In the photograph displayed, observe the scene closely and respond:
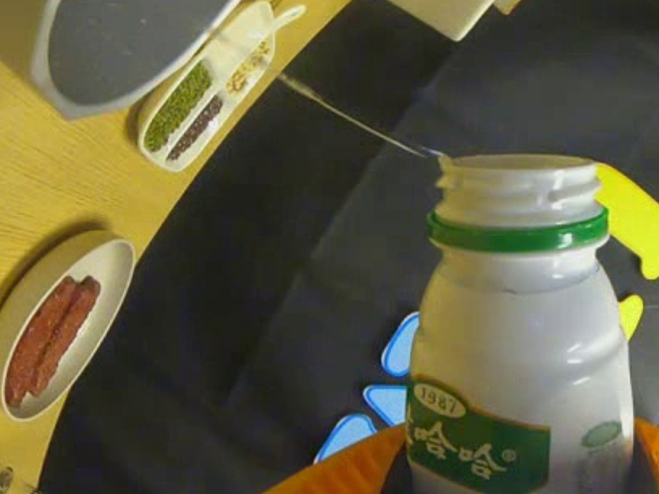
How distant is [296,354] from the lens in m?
0.749

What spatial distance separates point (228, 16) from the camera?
14.48 inches

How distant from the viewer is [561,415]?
3.52 inches

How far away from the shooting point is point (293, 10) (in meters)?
0.448

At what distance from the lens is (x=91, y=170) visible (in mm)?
362

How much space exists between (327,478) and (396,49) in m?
0.788

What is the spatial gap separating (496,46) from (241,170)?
0.477 m

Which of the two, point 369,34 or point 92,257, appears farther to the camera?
point 369,34

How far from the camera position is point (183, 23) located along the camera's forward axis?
142 millimetres

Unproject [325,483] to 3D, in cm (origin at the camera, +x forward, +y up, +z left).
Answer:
(11.2, -6.2, 0.6)

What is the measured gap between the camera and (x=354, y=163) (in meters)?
0.764

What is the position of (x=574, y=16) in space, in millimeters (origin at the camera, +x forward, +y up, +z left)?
(822, 499, -424)

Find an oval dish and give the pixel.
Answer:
(57, 326)

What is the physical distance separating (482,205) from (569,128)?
0.834 m

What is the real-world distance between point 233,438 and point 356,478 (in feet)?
2.295

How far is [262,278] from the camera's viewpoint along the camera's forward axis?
2.450ft

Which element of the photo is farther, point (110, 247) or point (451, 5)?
point (451, 5)

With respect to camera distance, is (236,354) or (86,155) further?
(236,354)
